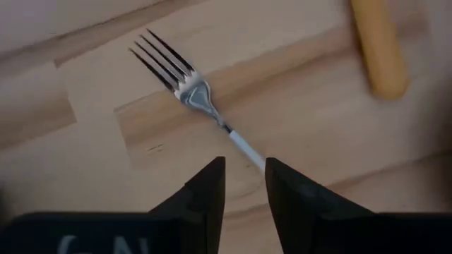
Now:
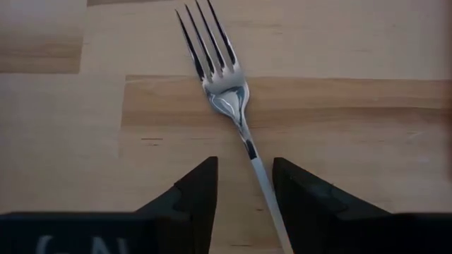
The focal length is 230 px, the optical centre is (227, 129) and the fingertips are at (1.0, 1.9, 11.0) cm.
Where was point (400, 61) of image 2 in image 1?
[307, 21]
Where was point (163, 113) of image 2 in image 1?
[154, 125]
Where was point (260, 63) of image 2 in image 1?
[208, 61]
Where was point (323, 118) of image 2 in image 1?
[269, 84]
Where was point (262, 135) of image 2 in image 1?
[230, 113]
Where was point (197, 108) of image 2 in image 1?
[177, 112]
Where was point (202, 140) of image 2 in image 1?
[190, 134]
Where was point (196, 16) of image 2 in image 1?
[149, 48]
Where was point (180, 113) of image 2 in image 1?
[166, 120]
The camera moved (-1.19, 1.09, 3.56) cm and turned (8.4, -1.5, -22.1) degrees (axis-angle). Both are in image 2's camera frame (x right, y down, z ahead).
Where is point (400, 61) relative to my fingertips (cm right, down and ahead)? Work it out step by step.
Same point in image 1: (307, 21)
Lens distortion: small
Without the rotation = (307, 21) rotated by (-8.4, 1.5, 22.1) degrees = (337, 95)
Shift in x = 337 - 400 = -63 px
Pixels from centre = 337 - 227 = 110 px
Depth = (focal length * move right - pixels from centre * move ahead) / shift = (230 * (-1.19) - 110 * 3.56) / (-63) = (-273.7 - 391.6) / (-63) = -665.3 / (-63) = 10.6 cm
Right of the camera = (x - centre x) * depth / focal length = (400 - 227) * 10.6 / 230 = 8.0 cm
Down from the camera = (y - centre y) * depth / focal length = (61 - 129) * 10.6 / 230 = -3.1 cm
Offset = (right, down, depth) - fingertips = (8.0, -3.1, 10.6) - (1.0, 1.9, 11.0) = (7.0, -5.0, -0.4) cm
Is that point where the fingertips would close? no
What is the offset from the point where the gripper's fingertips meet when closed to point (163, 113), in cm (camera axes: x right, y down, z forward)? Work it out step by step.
Same point in image 1: (154, 125)
Lens distortion: small
Without the rotation = (154, 125) rotated by (-8.4, 1.5, 22.1) degrees = (161, 132)
Shift in y = 132 - 113 = 19 px
Pixels from centre = 132 - 129 = 3 px
Depth = (focal length * move down - pixels from centre * move ahead) / shift = (230 * 1.09 - 3 * 3.56) / 19 = (250.7 - 10.68) / 19 = 240.02 / 19 = 12.6 cm
Right of the camera = (x - centre x) * depth / focal length = (163 - 227) * 12.6 / 230 = -3.5 cm
Down from the camera = (y - centre y) * depth / focal length = (113 - 129) * 12.6 / 230 = -0.9 cm
Offset = (right, down, depth) - fingertips = (-3.5, -0.9, 12.6) - (1.0, 1.9, 11.0) = (-4.5, -2.8, 1.6) cm
Is that point where the fingertips would close? no
